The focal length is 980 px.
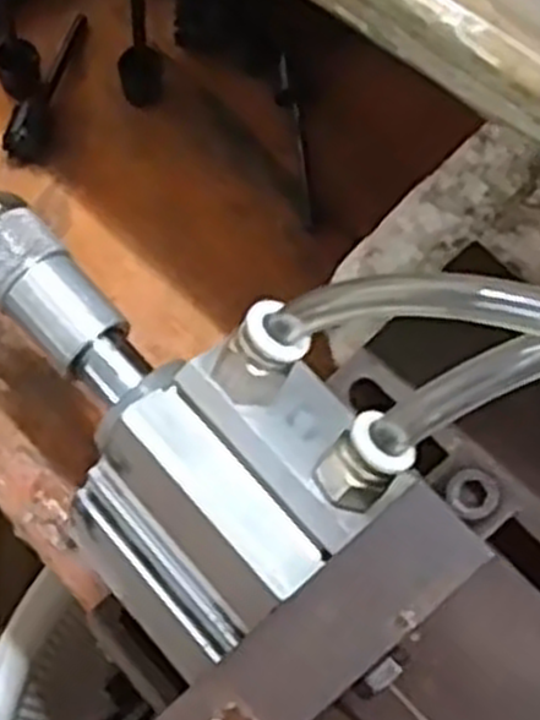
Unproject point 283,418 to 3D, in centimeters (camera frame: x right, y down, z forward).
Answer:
(0.2, 1.3, 21.1)

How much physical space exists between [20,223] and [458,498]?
126 mm

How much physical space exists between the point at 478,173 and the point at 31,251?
128 millimetres

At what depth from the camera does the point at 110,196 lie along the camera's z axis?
0.330 m

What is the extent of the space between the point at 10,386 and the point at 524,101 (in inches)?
7.19

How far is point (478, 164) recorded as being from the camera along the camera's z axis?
0.284m

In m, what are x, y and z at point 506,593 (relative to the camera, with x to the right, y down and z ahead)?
(0.059, 0.059, 0.254)

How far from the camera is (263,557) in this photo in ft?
0.642

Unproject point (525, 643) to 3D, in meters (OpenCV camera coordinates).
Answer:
(0.063, 0.070, 0.247)

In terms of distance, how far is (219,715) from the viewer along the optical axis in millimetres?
185

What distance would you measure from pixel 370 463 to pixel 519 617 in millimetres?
83

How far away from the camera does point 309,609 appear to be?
18.7cm

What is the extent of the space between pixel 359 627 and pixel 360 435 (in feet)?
0.121

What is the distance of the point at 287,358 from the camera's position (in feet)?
0.661

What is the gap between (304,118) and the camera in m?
0.340

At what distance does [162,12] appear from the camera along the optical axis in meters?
0.351

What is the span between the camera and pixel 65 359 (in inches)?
9.26
